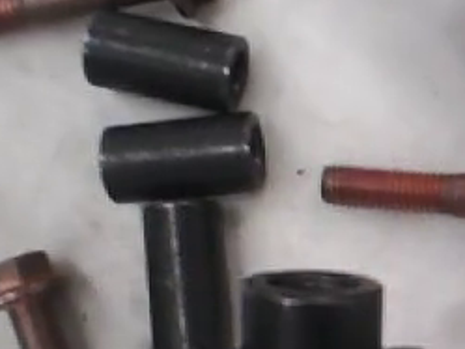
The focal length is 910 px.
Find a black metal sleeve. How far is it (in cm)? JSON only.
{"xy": [148, 56], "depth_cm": 20.0}
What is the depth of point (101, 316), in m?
0.212
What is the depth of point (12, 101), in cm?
22.1
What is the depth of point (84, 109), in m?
0.219
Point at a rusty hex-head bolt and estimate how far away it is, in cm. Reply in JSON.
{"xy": [23, 280], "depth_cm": 20.0}
